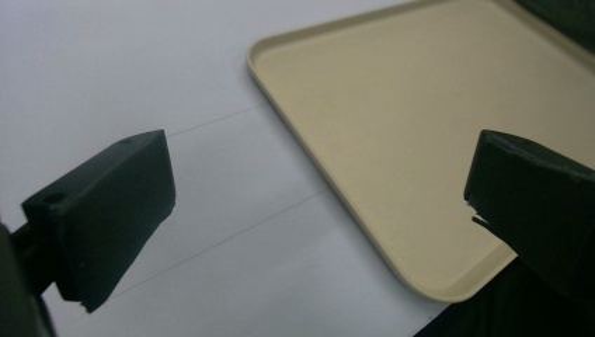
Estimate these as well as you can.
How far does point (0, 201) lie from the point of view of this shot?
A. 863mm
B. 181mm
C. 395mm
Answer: B
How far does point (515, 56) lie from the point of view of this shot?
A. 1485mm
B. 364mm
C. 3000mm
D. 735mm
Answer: B
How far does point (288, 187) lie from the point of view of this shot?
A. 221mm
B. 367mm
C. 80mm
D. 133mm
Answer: A
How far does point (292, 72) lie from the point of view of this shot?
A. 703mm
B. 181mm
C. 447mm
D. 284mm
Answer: D
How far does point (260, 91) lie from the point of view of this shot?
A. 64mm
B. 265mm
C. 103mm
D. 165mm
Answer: B
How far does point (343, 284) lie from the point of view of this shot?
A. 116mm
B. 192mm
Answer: B
